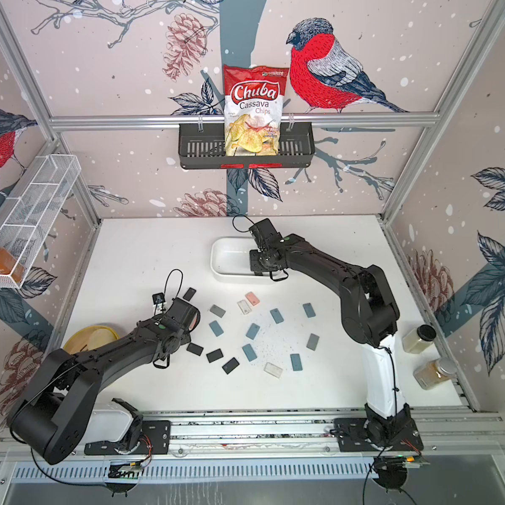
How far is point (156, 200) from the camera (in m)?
1.228
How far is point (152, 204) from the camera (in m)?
1.235
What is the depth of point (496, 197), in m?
0.769
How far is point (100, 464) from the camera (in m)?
0.715
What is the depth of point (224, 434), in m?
0.763
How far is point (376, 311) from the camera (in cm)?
57.3
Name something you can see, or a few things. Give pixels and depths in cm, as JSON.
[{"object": "black eraser", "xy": [212, 357], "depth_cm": 87.3}, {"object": "grey eraser", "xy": [217, 311], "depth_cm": 96.9}, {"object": "black eraser bottom", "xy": [229, 366], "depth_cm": 85.6}]
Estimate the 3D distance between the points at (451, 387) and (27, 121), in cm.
139.1
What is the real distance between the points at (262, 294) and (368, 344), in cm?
45.9
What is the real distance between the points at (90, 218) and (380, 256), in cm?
112.5
